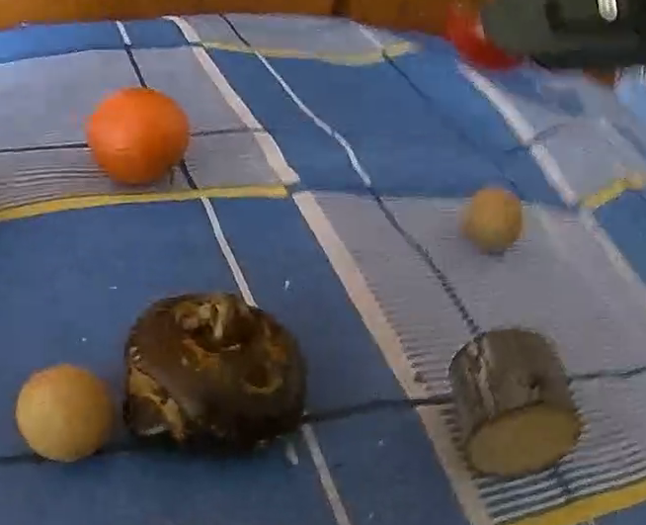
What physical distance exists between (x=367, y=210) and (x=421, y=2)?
1.091 ft

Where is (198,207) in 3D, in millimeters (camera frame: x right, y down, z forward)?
(-45, -21, 224)

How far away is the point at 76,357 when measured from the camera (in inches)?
6.15

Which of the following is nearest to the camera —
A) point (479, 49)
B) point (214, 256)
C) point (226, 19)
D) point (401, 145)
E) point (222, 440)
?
point (222, 440)

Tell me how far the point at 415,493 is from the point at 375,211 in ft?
0.42

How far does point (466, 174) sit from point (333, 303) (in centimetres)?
13.9

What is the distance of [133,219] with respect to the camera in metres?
0.21

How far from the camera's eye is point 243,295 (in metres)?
0.19

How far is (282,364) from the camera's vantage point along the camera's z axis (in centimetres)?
14.6

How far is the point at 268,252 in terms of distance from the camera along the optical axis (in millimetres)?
213

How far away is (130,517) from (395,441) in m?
0.07

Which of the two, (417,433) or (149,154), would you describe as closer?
(417,433)

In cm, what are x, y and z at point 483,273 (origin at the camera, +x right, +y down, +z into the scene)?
(6.5, 0.1, 24.1)

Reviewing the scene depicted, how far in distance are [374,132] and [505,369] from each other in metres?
0.18

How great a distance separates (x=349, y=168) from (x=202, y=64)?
11.7 centimetres

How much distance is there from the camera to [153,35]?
1.148 ft

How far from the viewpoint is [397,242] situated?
0.783ft

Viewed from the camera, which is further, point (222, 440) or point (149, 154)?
point (149, 154)

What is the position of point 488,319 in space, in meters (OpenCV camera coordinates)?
(0.061, 0.018, 0.218)

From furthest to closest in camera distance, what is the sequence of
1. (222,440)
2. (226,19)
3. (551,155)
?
(226,19) > (551,155) > (222,440)

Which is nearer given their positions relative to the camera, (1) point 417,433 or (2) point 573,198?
(1) point 417,433

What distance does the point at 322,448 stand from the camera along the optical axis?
154 mm

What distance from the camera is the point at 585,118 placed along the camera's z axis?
468 millimetres
